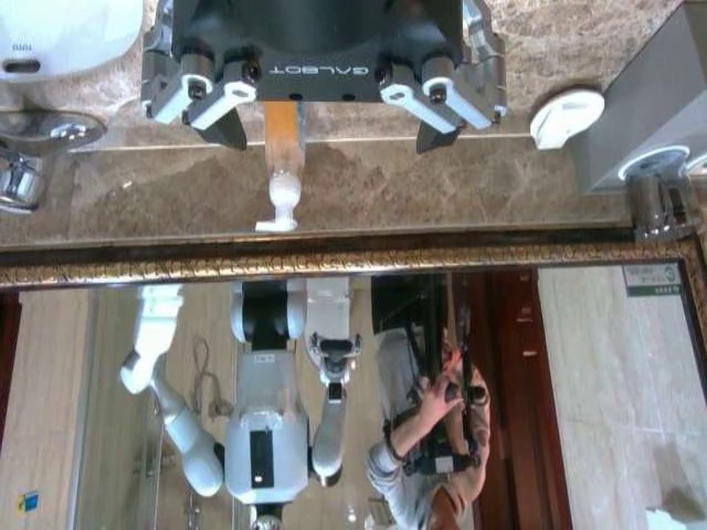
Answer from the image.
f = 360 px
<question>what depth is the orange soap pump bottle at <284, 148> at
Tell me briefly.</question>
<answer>Its depth is about 38.6 cm.</answer>
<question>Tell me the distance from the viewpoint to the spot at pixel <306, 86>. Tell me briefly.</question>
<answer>Roughly 11.9 cm from the viewpoint.</answer>
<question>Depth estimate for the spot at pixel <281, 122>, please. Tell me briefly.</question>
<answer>38.4 cm, roughly.</answer>
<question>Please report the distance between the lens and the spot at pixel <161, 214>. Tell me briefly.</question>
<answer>47.0 cm or so.</answer>
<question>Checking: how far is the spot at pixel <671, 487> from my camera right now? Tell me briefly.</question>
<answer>62.3 cm, roughly.</answer>
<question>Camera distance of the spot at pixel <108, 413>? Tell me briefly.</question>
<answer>Close to 189.0 cm.</answer>
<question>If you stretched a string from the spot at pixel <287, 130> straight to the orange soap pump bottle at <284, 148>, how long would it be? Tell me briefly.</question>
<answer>About 1.5 cm, straight-line.</answer>
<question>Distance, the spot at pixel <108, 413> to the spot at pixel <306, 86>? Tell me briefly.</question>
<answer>That's roughly 229.2 cm.</answer>
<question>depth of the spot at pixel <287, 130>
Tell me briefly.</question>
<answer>38.6 cm.</answer>
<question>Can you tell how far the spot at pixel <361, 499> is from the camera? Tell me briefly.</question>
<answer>It's roughly 227.1 cm from the lens.</answer>
